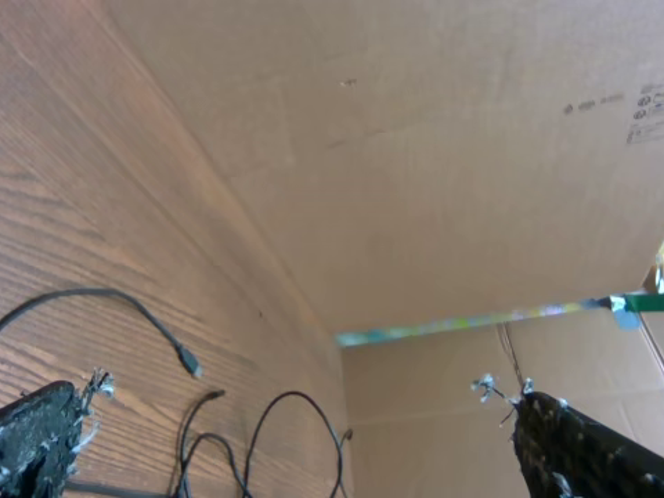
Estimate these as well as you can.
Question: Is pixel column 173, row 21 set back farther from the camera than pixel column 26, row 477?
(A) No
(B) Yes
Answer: B

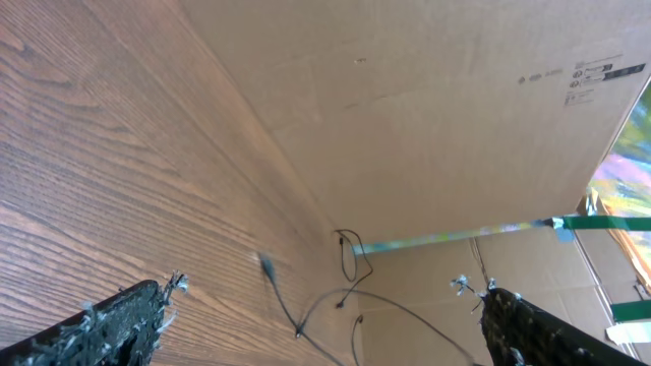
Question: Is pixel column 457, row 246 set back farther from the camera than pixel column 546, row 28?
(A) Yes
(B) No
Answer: A

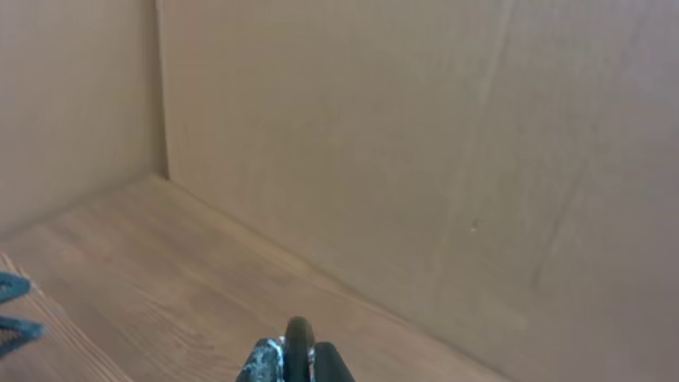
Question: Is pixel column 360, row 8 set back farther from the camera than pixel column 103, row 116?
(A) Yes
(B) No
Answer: B

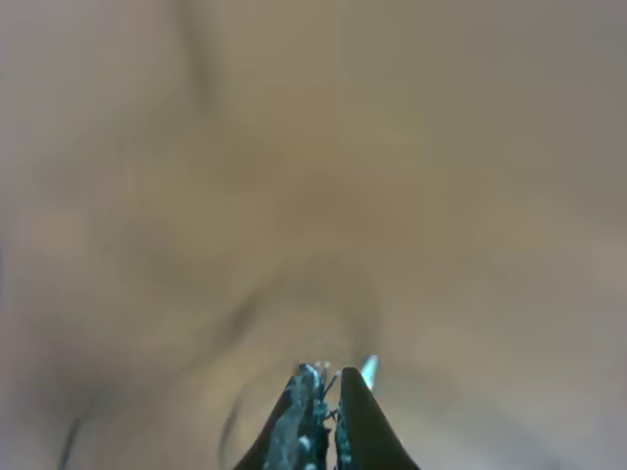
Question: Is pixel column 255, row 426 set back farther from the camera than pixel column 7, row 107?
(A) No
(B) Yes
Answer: A

